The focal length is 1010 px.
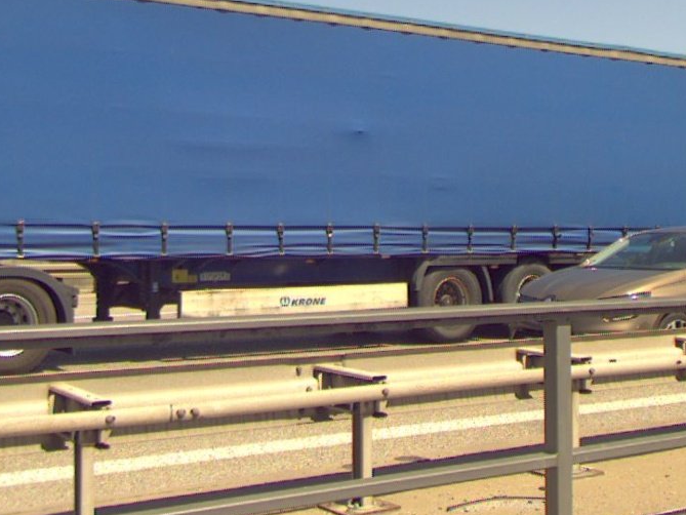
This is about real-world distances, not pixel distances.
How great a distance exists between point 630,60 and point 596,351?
32.3 ft

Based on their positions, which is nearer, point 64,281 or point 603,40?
point 64,281

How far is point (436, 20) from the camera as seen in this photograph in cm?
1282

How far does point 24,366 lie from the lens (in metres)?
10.1

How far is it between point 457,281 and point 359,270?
51.9 inches

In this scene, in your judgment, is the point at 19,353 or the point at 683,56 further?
the point at 683,56

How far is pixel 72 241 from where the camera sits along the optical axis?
10293 millimetres

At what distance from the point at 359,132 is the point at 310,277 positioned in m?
1.86

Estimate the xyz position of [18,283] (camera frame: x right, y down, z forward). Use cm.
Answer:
(-325, 26, 997)

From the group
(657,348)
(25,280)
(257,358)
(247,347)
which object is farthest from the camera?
(247,347)

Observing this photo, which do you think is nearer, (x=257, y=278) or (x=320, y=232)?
(x=320, y=232)

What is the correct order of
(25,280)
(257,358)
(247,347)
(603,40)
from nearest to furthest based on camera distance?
(25,280) → (257,358) → (247,347) → (603,40)

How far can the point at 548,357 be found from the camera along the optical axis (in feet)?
18.7

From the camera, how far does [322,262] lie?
12.7 m

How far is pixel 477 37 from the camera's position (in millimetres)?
13314

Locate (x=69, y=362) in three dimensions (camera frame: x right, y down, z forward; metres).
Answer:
(-2.81, 1.03, 10.26)

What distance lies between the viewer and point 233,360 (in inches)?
416

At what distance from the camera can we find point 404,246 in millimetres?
12700

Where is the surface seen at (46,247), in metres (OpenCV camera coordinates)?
(-3.02, -0.09, 10.15)

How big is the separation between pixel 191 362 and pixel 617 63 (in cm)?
804

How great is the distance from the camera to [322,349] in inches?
455

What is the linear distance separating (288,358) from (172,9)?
12.7ft

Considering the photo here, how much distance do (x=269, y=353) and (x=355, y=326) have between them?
131 inches
